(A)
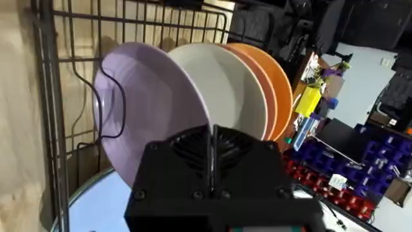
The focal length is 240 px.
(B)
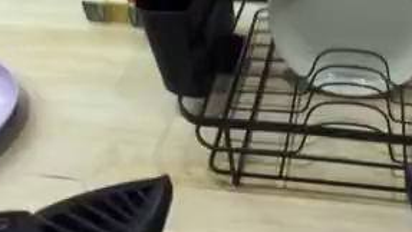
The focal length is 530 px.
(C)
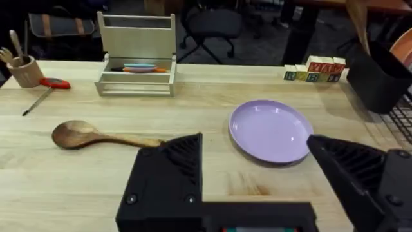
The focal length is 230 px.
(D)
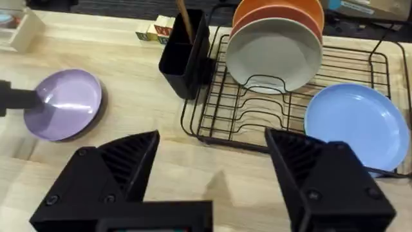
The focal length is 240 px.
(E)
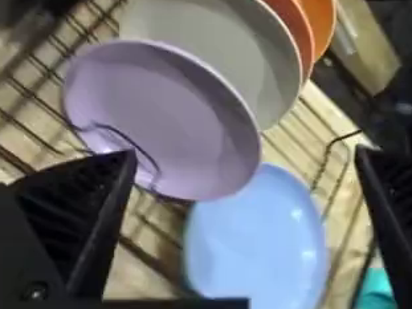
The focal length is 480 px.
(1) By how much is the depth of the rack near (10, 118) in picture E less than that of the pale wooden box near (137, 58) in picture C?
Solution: 201 millimetres.
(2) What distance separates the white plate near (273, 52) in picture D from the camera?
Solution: 451 millimetres.
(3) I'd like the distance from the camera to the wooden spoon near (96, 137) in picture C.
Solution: 480 millimetres.
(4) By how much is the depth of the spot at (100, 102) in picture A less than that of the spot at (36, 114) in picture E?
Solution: 195 millimetres.
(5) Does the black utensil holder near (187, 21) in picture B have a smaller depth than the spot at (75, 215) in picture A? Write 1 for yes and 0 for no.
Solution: 0
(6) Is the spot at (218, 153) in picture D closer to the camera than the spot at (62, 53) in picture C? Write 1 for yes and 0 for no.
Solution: 1
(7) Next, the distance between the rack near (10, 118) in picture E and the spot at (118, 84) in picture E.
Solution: 111 millimetres.
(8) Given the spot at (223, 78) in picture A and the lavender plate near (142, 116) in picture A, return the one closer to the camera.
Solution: The lavender plate near (142, 116) in picture A.
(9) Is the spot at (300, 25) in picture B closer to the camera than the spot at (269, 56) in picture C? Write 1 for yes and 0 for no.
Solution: 1
